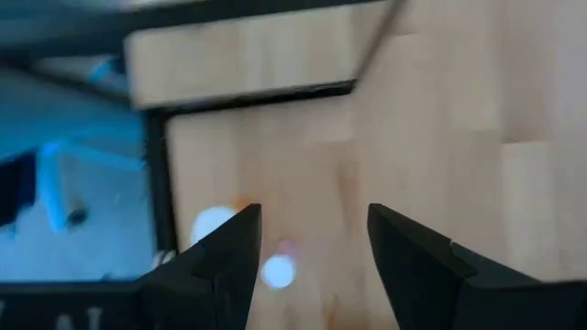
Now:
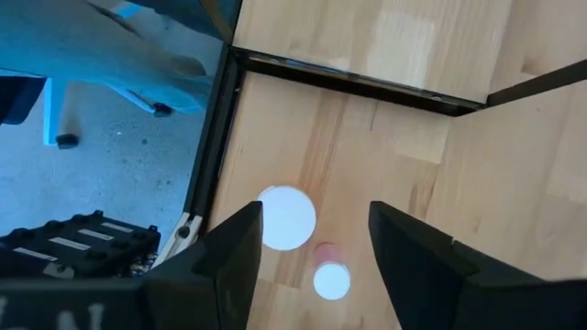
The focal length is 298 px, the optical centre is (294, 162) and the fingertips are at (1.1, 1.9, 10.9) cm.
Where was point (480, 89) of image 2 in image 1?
[343, 66]
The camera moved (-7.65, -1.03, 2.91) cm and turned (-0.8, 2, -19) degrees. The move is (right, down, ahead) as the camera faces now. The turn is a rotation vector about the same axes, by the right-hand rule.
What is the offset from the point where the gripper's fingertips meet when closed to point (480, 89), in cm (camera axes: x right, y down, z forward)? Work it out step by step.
Same point in image 1: (343, 66)
Lens distortion: small
With the camera's turn undone = (343, 66) rotated by (0.8, -2, 19) degrees = (362, 82)
Disparity in x = 362 − 480 = -118 px
Pixels from centre = 362 − 294 = 68 px
Depth = (focal length × move right − pixels from centre × move ahead) / disparity = (298 × (-7.65) − 68 × 2.91) / (-118) = (-2279.7 − 197.88) / (-118) = -2477.58 / (-118) = 21.0 cm
Right of the camera ≈ 13.3 cm
Down from the camera ≈ -5.2 cm
From the fingertips = (right, down, depth) − fingertips = (13.3, -5.2, 21.0) − (1.1, 1.9, 10.9) = (12.2, -7.1, 10.1) cm
Between the fingers? no
